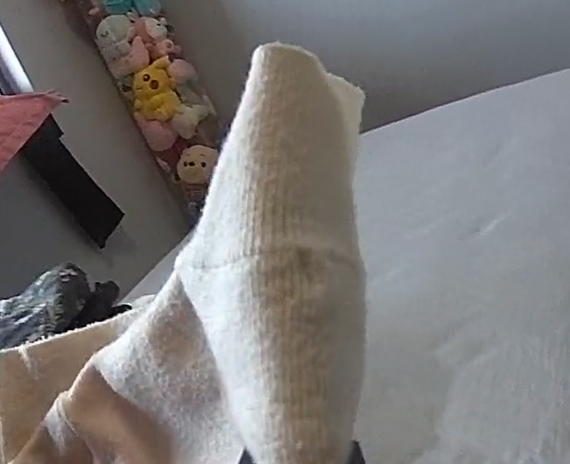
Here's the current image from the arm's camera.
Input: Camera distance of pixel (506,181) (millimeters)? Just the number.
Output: 775
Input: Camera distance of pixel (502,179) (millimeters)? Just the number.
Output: 786
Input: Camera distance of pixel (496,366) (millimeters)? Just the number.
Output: 476
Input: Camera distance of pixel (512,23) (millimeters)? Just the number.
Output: 1791
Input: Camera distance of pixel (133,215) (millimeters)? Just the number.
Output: 2175
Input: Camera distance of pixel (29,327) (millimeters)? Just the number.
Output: 585
